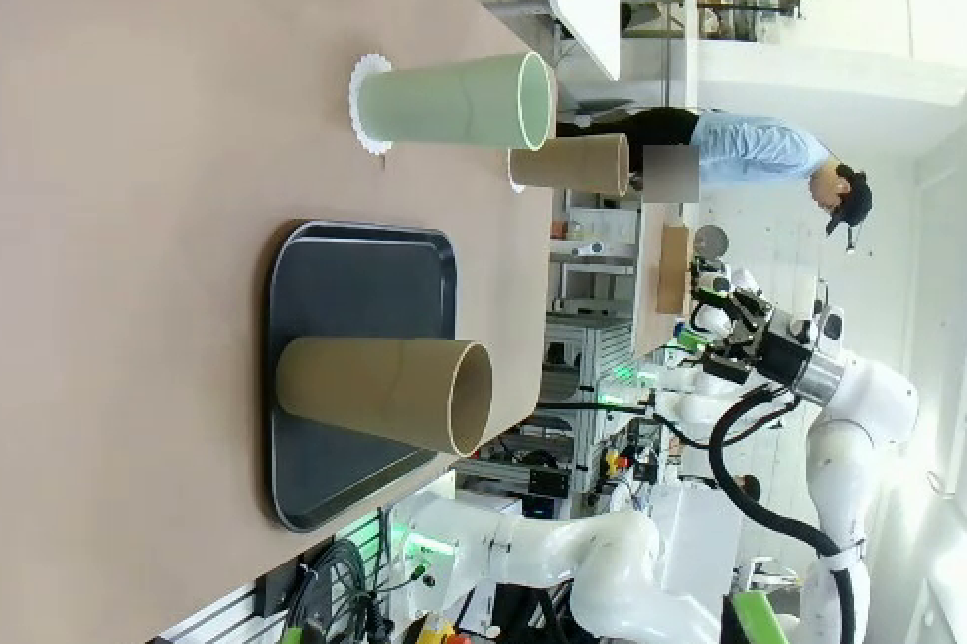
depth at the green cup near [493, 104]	55.2 cm.
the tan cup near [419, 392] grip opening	7.2 cm.
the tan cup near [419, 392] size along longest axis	17.0 cm.
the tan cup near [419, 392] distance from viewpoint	49.8 cm.
